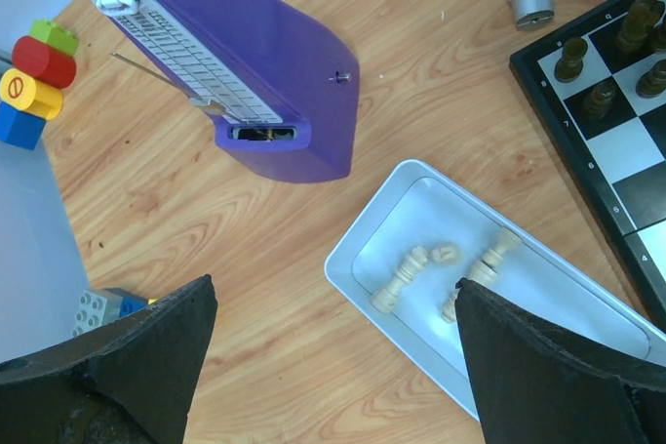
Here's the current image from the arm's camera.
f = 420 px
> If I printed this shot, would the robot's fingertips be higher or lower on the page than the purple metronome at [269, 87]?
lower
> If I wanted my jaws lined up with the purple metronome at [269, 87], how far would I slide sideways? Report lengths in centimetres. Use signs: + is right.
-4.0
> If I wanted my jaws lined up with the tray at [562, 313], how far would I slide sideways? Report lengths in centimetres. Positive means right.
+14.9
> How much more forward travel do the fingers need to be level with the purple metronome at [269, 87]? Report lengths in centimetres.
14.3
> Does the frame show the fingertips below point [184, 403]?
no
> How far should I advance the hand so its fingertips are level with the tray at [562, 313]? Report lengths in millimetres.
56
